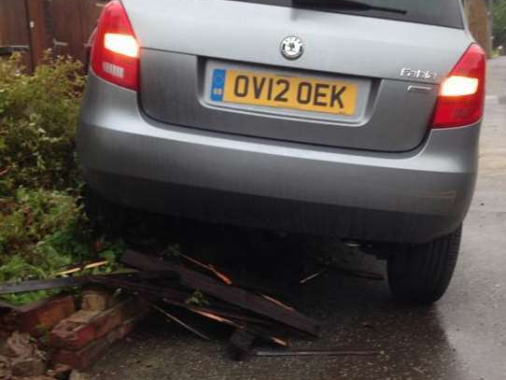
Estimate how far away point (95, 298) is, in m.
3.19
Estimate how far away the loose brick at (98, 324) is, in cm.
305.9
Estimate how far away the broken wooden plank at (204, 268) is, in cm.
351.6
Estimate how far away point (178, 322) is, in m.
3.40
